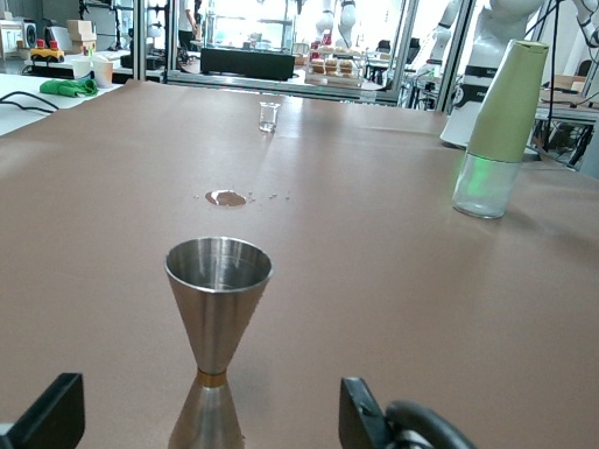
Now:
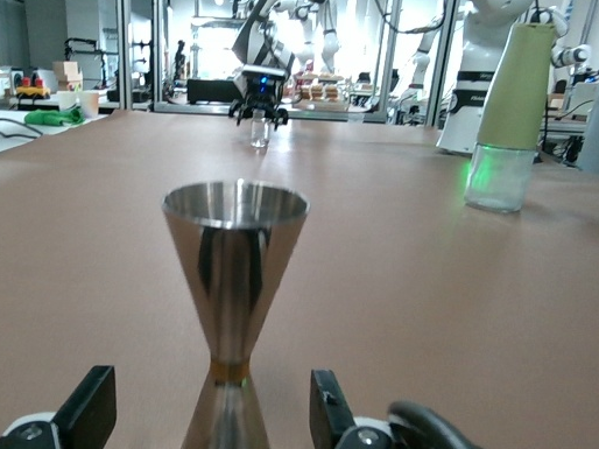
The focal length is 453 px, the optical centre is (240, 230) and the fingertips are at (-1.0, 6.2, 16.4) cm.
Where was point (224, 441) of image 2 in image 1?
[205, 428]
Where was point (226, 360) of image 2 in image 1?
[209, 370]
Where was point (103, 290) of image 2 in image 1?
[113, 285]
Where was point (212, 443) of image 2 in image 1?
[196, 429]
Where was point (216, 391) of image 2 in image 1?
[200, 392]
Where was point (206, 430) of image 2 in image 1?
[192, 420]
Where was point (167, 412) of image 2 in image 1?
[164, 398]
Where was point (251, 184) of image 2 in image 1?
[232, 242]
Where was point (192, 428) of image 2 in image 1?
[182, 417]
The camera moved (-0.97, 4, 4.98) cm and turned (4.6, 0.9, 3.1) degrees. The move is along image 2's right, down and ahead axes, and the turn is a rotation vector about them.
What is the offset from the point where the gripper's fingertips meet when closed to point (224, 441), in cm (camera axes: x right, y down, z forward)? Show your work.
Match in image 1: (205, 428)
Lens distortion: small
With the camera's turn undone = (205, 428) rotated by (-4.6, -0.9, -3.1) degrees = (209, 475)
Shift in y = 475 - 441 = 34 px
Pixels from centre = 475 - 230 = 245 px
Depth = (focal length * move down - pixels from centre * move ahead) / shift = (453 * 4 - 245 * 4.98) / 34 = (1812 - 1220.1) / 34 = 591.9 / 34 = 17.4 cm
Right of the camera = (x - centre x) * depth / focal length = (224 - 240) * 17.4 / 453 = -0.6 cm
Down from the camera = (y - centre y) * depth / focal length = (441 - 230) * 17.4 / 453 = 8.1 cm
Offset = (right, down, depth) - fingertips = (-0.6, 8.1, 17.4) - (-1.0, 6.2, 16.4) = (0.4, 1.9, 1.0) cm
Would closing now pinch that exact spot? no
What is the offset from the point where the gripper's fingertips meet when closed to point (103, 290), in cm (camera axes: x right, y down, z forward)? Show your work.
Match in image 1: (113, 285)
Lens distortion: small
With the camera's turn undone = (113, 285) rotated by (-4.6, -0.9, -3.1) degrees = (108, 330)
Shift in y = 330 - 290 = 40 px
Pixels from centre = 330 - 230 = 100 px
Depth = (focal length * move down - pixels from centre * move ahead) / shift = (453 * 4 - 100 * 4.98) / 40 = (1812 - 498) / 40 = 1314 / 40 = 32.9 cm
Right of the camera = (x - centre x) * depth / focal length = (103 - 240) * 32.9 / 453 = -9.9 cm
Down from the camera = (y - centre y) * depth / focal length = (290 - 230) * 32.9 / 453 = 4.4 cm
Offset = (right, down, depth) - fingertips = (-9.9, 4.4, 32.9) - (-1.0, 6.2, 16.4) = (-8.9, -1.8, 16.5) cm
Would closing now pinch that exact spot? no
